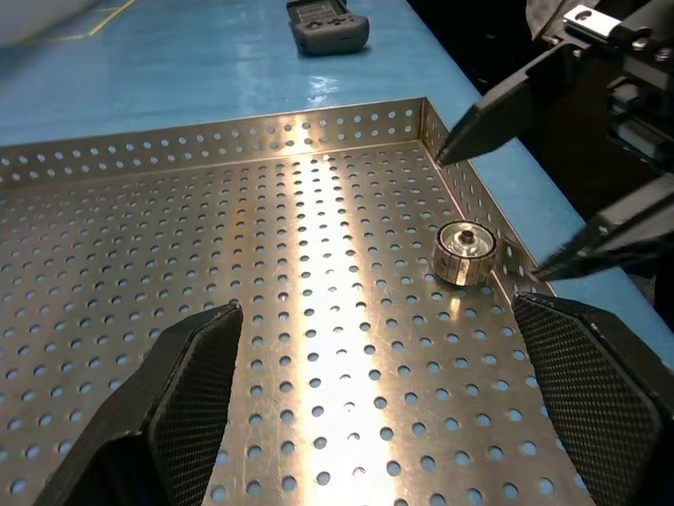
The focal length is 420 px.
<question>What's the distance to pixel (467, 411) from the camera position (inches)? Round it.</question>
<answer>~7 in</answer>
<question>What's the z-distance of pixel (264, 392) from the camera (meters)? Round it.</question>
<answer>~0.20 m</answer>
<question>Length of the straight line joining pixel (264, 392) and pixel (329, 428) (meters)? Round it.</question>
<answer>~0.04 m</answer>
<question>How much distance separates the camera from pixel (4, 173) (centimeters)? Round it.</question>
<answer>~35 cm</answer>
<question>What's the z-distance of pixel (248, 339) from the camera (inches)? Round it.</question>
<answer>~9 in</answer>
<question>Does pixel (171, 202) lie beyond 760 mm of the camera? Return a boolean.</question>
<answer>false</answer>
